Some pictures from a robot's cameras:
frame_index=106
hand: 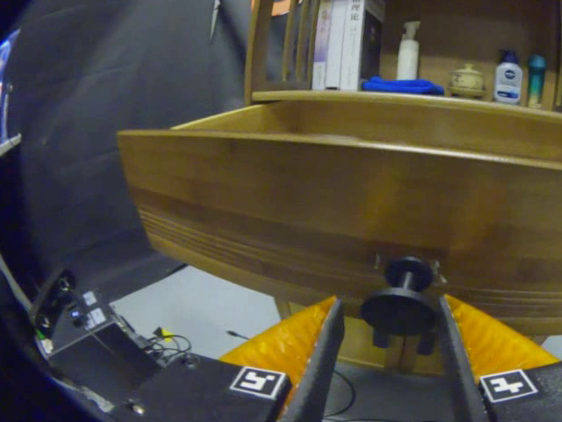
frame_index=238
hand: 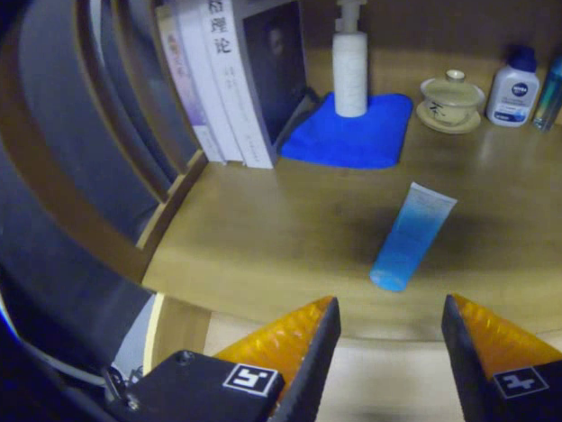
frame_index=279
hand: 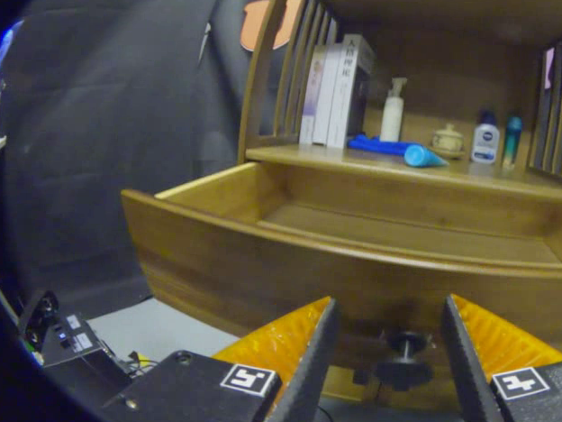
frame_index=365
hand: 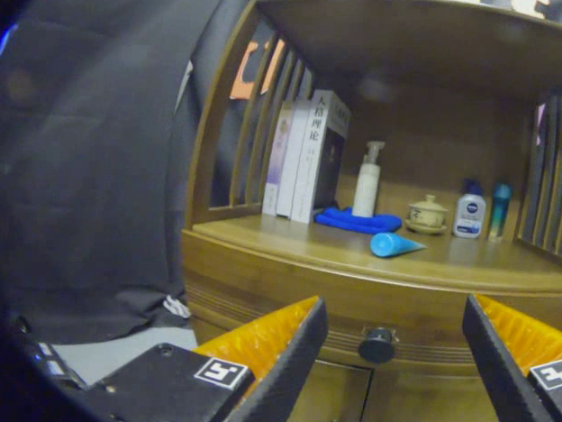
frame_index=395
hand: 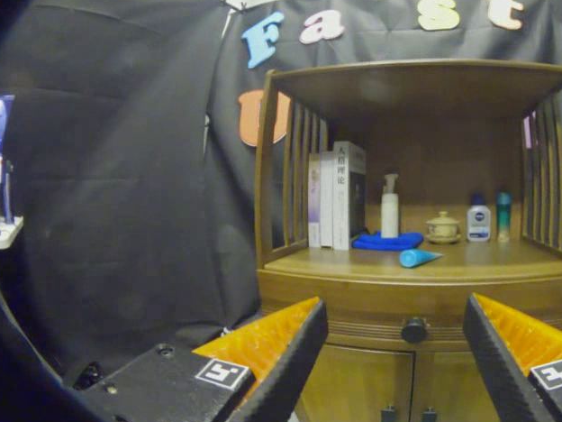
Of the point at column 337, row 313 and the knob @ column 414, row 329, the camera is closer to the knob @ column 414, row 329.
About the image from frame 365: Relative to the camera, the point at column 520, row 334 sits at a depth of eight centimetres.
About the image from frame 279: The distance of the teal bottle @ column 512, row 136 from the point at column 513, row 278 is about forty-nine centimetres.
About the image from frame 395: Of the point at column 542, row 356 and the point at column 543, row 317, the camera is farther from the point at column 543, row 317.
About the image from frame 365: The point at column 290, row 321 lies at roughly thirteen centimetres from the camera.
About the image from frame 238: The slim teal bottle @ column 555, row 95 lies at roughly twenty-two centimetres from the camera.
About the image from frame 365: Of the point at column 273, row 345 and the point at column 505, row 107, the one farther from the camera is the point at column 505, row 107.
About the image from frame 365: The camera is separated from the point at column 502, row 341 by eight centimetres.
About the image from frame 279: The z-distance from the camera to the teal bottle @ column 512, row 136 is forty-one centimetres.
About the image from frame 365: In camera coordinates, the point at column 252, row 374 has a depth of eight centimetres.
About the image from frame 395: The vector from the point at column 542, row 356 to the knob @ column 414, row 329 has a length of twenty-seven centimetres.
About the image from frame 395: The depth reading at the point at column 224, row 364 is nine centimetres.
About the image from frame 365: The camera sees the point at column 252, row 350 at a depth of ten centimetres.
